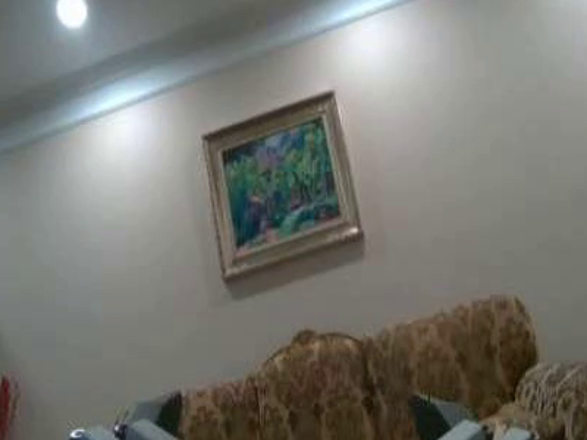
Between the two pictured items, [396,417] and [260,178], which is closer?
[396,417]

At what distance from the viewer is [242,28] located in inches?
116.57

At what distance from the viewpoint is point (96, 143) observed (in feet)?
9.63

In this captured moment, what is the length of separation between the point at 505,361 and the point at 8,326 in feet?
9.03

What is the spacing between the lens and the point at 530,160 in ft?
8.86

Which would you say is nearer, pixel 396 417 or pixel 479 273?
pixel 396 417

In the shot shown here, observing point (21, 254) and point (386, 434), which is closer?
point (386, 434)

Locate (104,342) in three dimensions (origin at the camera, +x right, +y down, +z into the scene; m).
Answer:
(-1.104, 0.536, 2.704)

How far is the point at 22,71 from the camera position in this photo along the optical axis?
282.1 centimetres

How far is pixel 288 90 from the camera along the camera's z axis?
114.07 inches

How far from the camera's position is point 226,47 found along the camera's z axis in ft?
9.74

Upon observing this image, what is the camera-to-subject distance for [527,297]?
256.7 cm

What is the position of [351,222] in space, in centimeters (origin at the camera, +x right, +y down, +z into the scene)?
(32.2, 1.1, 271.3)

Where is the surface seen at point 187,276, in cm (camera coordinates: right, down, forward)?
(-62.3, 24.7, 273.9)

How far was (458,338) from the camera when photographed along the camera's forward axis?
2236 millimetres

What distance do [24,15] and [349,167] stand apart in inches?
73.78

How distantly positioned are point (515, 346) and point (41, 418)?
255.0 cm

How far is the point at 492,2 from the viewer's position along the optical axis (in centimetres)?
288.9

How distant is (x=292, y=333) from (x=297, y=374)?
1.117 ft

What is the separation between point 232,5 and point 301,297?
1387 mm

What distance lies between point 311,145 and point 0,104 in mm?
1993
